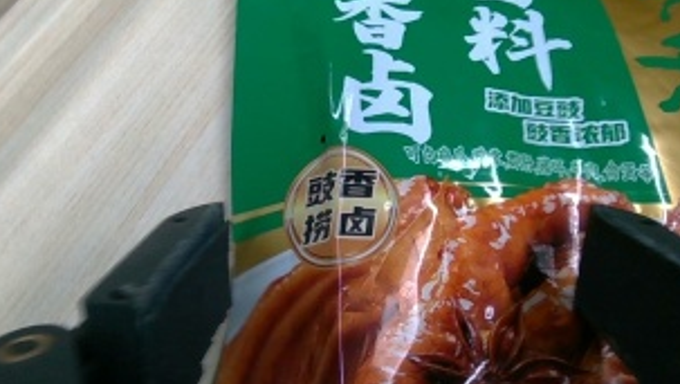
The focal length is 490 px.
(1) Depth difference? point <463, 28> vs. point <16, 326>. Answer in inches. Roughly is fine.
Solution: 1
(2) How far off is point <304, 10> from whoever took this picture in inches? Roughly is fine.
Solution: 5
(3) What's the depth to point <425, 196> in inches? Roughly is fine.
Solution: 4
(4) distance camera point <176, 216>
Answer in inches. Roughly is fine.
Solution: 3
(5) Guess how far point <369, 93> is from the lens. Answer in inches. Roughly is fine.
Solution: 5
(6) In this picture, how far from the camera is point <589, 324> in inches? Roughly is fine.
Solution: 3
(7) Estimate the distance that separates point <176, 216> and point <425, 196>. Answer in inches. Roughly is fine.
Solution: 2
